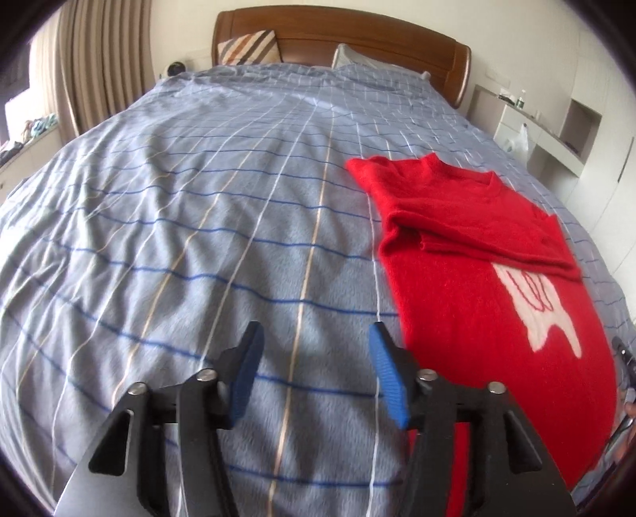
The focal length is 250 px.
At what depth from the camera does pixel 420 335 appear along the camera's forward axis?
0.133m

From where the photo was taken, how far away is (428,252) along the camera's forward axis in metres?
0.188

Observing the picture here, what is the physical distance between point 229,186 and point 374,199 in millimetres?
146

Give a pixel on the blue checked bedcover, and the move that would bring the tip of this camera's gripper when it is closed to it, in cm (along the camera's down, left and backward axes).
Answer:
(198, 238), offset (-5.5, 9.0, -4.5)

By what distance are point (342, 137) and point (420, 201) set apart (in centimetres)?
21.1

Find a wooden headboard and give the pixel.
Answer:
(341, 40)

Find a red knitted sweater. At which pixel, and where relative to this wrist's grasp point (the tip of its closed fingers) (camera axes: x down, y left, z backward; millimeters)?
(477, 286), offset (-17, -130, -34)

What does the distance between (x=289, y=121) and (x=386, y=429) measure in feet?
1.572

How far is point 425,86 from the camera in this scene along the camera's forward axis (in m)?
1.065

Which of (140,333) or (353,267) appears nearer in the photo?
(140,333)

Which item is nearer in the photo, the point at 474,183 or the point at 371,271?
the point at 371,271

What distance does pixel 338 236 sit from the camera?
0.643 ft

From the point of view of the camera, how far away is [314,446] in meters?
0.094

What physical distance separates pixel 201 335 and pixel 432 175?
337 mm

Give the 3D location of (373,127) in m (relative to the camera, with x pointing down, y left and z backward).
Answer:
(-0.283, -0.121, -0.441)

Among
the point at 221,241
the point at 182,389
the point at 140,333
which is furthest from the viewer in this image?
the point at 221,241

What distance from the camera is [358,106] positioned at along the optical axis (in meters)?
0.630

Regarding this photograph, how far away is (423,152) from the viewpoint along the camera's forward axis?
37.3 cm

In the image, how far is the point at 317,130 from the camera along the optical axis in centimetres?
37.8

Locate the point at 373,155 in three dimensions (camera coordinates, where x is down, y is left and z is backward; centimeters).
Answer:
(-16.4, -8.9, -33.7)
